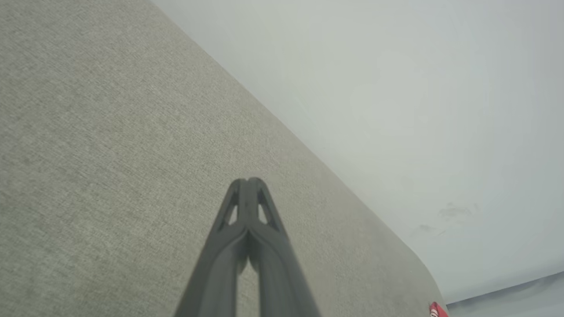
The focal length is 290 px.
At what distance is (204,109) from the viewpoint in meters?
0.31

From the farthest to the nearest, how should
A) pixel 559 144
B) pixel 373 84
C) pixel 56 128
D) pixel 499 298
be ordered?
pixel 499 298 > pixel 559 144 > pixel 373 84 > pixel 56 128

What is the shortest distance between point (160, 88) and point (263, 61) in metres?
0.37

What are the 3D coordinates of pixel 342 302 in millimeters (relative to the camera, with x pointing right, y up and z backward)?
(64, -154, -307)

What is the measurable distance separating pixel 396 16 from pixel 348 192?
1.114ft

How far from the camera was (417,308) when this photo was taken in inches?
17.86

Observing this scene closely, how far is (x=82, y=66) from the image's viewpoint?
214 millimetres

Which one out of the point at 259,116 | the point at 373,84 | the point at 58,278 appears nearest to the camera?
the point at 58,278

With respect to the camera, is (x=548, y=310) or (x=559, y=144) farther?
(x=548, y=310)

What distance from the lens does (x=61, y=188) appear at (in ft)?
0.51

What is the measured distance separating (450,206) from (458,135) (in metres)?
0.23

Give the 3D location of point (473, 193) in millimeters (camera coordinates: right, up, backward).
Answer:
(509, -93, -796)

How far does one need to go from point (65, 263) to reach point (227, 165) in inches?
6.51

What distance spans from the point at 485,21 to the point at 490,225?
59.1 cm

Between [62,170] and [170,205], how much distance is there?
73mm

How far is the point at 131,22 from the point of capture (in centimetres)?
30.7

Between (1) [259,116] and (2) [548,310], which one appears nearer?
(1) [259,116]

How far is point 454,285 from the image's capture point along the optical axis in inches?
41.24

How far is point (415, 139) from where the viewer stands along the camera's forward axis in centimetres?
70.5

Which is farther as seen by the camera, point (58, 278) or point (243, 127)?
point (243, 127)

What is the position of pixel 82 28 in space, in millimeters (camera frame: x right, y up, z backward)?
(-177, 117, -239)

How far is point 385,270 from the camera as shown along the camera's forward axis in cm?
43.9

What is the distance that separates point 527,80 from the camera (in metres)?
0.62
